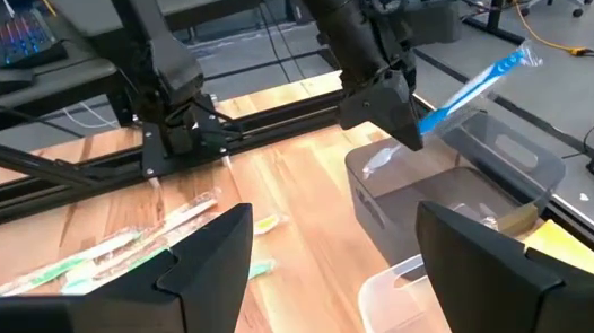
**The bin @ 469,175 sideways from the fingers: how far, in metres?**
right by 0.201m

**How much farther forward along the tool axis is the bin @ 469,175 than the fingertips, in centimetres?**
33.8cm

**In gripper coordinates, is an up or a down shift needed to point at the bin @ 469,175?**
down

